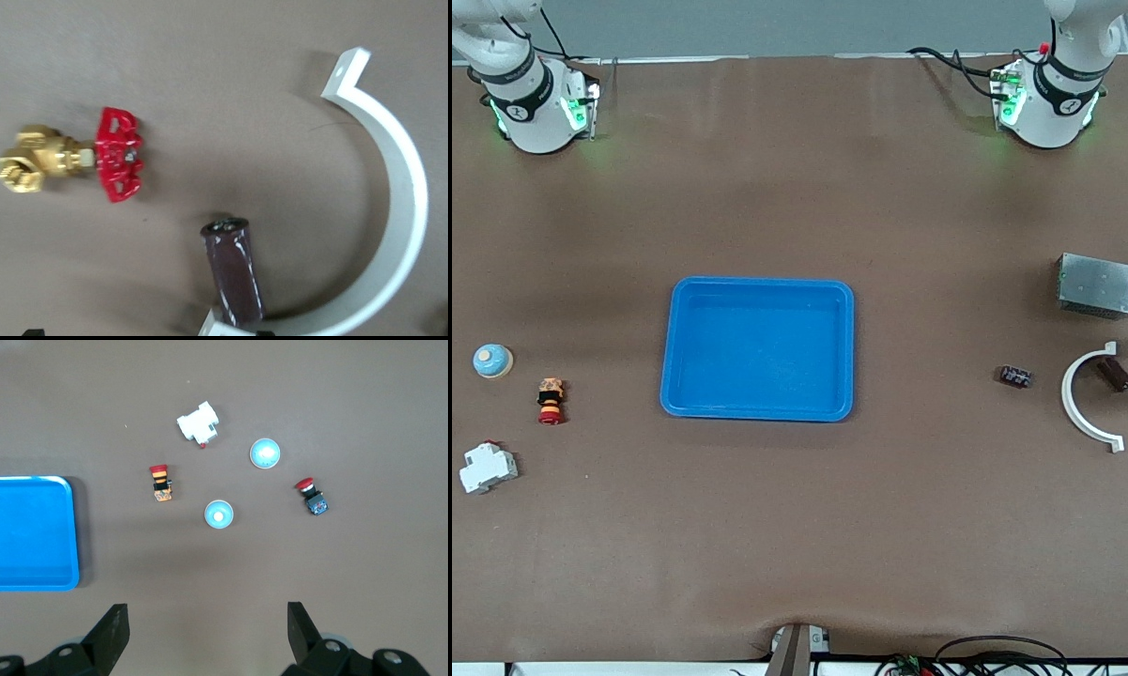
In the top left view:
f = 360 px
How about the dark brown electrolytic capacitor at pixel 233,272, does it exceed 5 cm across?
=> nope
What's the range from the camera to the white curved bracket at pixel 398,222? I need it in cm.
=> approximately 21.4 cm
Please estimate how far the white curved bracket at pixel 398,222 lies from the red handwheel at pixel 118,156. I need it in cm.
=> approximately 17.2 cm
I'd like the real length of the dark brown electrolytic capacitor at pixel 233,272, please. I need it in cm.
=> approximately 6.7 cm
